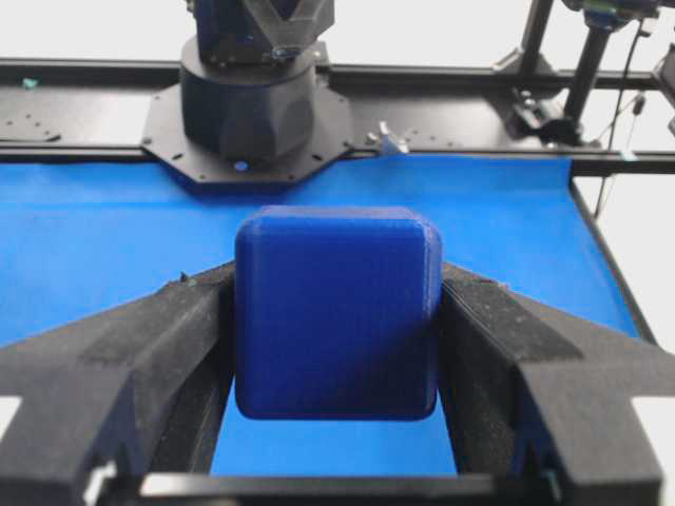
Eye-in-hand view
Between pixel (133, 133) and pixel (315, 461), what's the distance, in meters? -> 0.40 m
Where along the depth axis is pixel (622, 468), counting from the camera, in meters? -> 0.07 m
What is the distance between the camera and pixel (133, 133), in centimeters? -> 67 cm
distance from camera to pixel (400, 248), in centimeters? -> 13 cm
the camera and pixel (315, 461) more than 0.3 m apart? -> Yes
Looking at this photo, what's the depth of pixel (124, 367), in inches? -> 4 in
